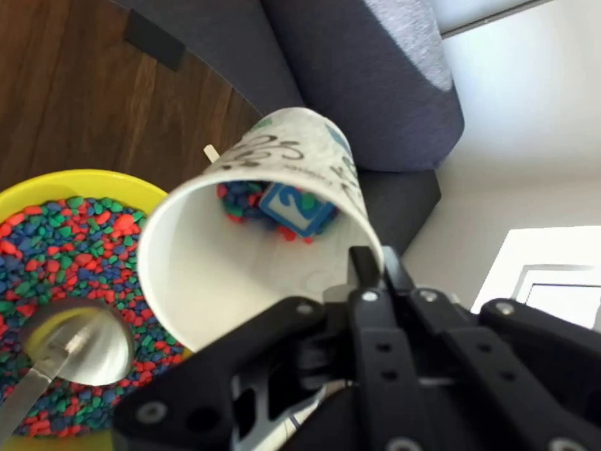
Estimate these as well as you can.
[request] Quick one: depth of the spot at pixel (x=18, y=131) (inches)?
[reply] Approx. 11.6 in.
[request] Given the spot at pixel (x=45, y=284) and the spot at pixel (x=312, y=82), return the one closer to the camera.
[reply] The spot at pixel (x=45, y=284).
[request] Compared with the spot at pixel (x=217, y=299), is the spot at pixel (x=580, y=223) farther from the camera? Answer yes or no.
[reply] Yes.
[request] Is the spot at pixel (x=461, y=45) further away from the camera than the spot at pixel (x=265, y=329)? Answer yes or no.
[reply] Yes.
[request] Estimate how far the spot at pixel (x=461, y=45) lies from the spot at pixel (x=265, y=329) in the physical scene. In inches, please.
[reply] Approx. 65.2 in.
